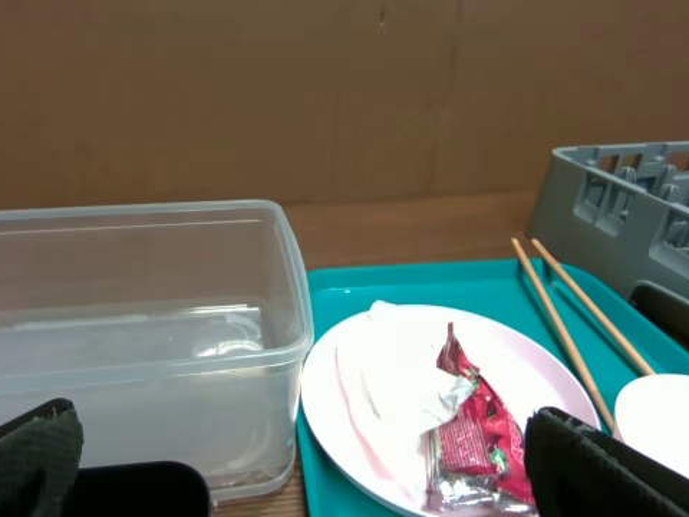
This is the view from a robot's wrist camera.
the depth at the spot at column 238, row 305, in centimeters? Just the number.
39.9
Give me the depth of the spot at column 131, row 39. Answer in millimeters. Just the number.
484
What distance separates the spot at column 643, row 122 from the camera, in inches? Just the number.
27.9
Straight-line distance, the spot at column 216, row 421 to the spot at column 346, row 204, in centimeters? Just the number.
44.8
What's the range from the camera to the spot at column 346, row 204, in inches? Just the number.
24.9
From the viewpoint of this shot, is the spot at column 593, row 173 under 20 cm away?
No.
